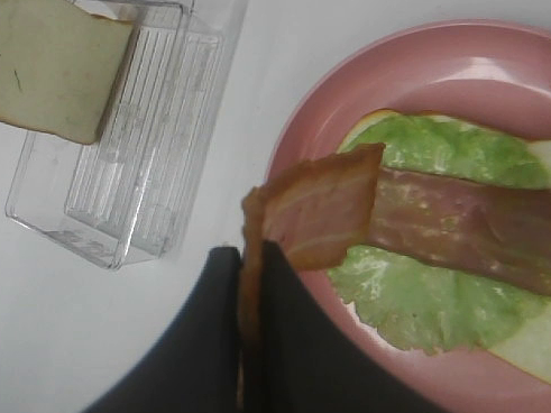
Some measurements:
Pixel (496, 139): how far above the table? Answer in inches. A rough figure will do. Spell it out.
one inch
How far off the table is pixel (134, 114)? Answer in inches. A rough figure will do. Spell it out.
zero inches
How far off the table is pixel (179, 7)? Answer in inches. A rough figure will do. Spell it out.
two inches
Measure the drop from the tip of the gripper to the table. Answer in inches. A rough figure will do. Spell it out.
eight inches
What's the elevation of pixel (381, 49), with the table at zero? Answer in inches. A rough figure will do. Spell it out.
one inch
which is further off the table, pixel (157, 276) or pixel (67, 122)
pixel (67, 122)
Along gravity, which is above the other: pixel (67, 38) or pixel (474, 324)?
pixel (67, 38)
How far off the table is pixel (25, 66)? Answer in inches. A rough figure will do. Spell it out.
three inches
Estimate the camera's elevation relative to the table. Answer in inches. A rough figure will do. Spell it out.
twelve inches
